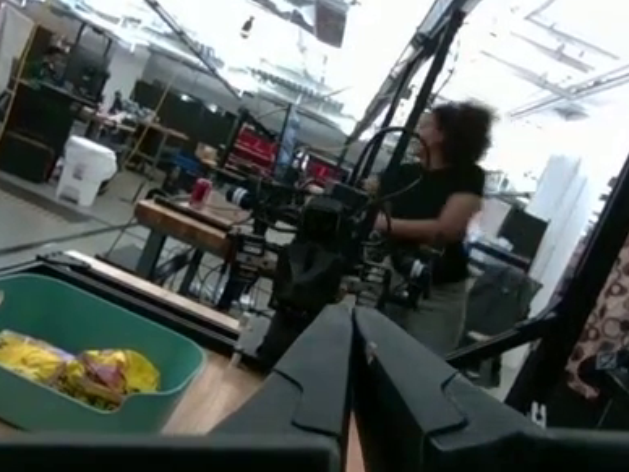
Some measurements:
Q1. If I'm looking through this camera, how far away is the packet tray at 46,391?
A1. About 40.1 cm

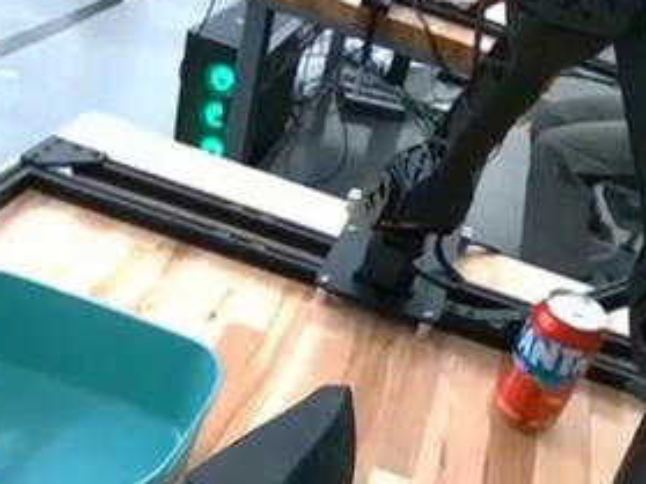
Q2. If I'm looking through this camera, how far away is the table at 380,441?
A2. About 60.9 cm

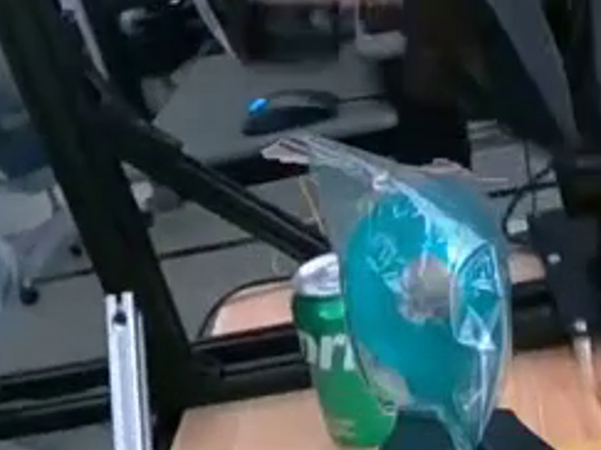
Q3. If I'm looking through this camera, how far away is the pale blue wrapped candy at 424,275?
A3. About 10.1 cm

